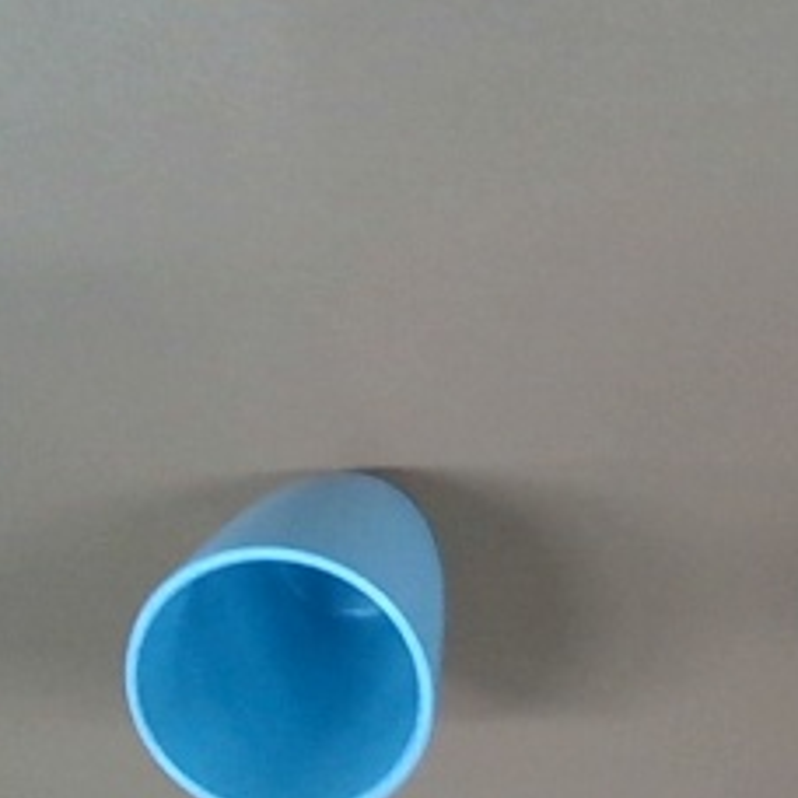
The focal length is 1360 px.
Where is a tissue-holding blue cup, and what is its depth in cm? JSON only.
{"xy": [288, 645], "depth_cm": 42.8}
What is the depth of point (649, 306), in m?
0.411
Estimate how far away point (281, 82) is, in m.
0.396
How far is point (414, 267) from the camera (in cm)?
41.2
